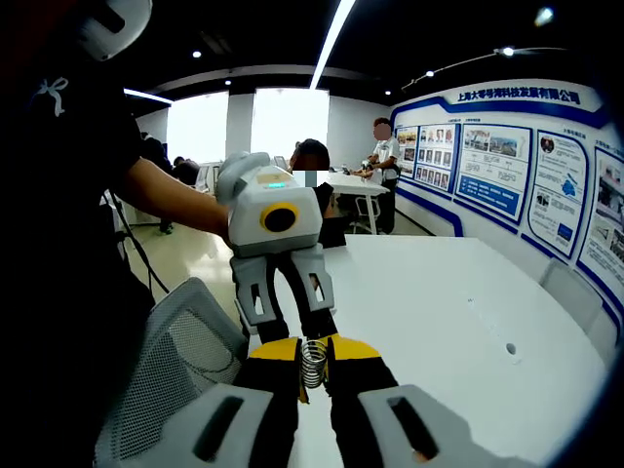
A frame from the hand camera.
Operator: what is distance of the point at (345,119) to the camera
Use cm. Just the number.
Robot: 409.2
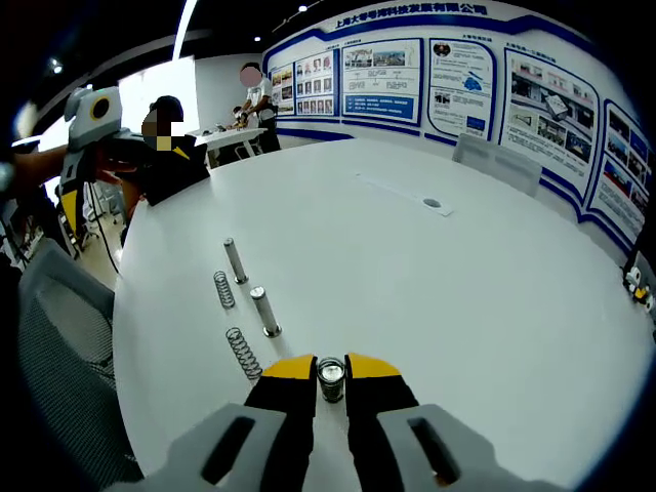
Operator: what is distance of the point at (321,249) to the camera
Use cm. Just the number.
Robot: 29.2
